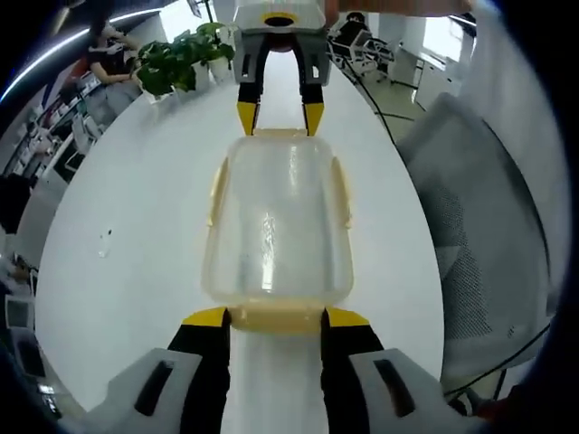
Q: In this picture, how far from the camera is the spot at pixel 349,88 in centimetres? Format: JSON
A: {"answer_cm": 48.3}
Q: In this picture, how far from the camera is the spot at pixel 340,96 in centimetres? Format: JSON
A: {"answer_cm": 44.7}
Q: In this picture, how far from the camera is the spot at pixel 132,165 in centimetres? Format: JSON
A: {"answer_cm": 38.1}
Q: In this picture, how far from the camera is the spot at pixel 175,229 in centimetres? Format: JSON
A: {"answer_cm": 27.0}
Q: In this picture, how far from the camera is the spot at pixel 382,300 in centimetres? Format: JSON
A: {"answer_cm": 19.7}
